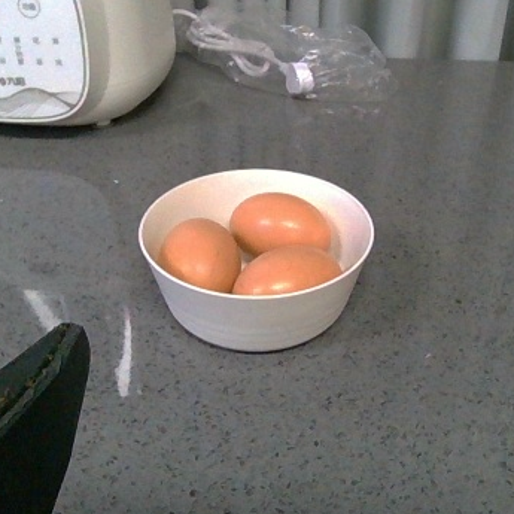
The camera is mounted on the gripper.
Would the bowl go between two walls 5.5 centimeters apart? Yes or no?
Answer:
No.
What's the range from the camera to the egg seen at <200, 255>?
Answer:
29.1 centimeters.
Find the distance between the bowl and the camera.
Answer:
26.9 centimeters.
